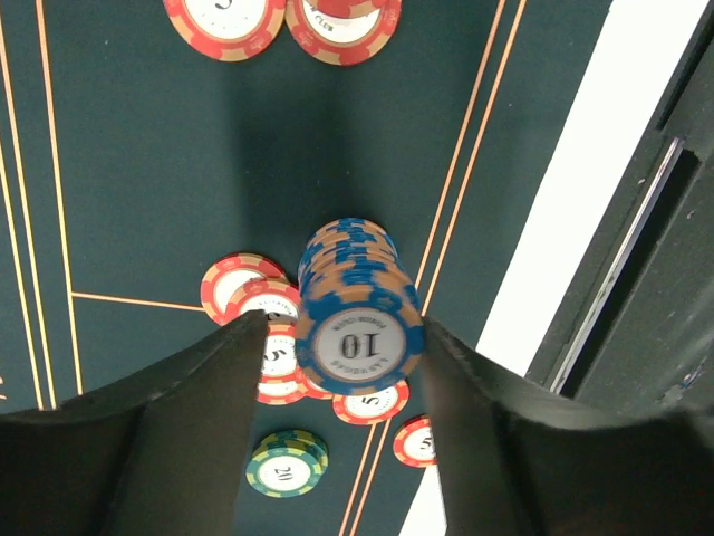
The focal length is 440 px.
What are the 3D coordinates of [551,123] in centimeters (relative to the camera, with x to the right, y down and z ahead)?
(7.9, -6.0, 17.4)

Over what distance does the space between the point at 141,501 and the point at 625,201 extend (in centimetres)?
22.3

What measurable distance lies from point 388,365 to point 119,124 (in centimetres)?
12.9

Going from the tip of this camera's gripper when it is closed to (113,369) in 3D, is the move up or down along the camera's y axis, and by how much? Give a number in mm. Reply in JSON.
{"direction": "down", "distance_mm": 29}

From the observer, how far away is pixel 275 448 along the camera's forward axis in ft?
0.742

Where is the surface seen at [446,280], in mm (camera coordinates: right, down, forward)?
(43, 4, 203)

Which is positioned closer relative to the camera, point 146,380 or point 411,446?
point 146,380

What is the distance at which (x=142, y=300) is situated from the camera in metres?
0.193

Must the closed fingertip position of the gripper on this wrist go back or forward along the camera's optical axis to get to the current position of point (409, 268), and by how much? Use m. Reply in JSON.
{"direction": "forward", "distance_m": 0.049}

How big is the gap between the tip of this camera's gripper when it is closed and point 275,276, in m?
0.052

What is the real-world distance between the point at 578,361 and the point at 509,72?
167 millimetres

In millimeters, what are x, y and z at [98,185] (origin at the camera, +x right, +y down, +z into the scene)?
(-99, -34, 168)

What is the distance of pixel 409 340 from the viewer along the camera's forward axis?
0.438 feet

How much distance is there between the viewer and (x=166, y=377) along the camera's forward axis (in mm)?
89

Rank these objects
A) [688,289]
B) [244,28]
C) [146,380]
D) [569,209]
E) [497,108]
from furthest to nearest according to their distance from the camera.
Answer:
[688,289] → [569,209] → [497,108] → [244,28] → [146,380]

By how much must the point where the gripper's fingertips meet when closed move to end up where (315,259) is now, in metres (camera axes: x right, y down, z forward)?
(-0.009, -0.022, 0.010)

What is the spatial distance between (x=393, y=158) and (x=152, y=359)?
0.145m

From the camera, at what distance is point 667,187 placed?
0.665ft

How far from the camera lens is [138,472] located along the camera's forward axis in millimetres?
65

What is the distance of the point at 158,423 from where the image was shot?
72 mm

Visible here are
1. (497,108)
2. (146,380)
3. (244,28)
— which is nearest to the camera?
(146,380)

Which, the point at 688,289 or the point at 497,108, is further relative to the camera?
the point at 688,289

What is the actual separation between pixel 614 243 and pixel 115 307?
23.5 centimetres

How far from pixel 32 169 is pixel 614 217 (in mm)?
247

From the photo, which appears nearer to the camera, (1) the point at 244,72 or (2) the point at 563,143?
(1) the point at 244,72

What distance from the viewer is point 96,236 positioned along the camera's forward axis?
6.99 inches

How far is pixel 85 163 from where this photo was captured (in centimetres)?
16.4
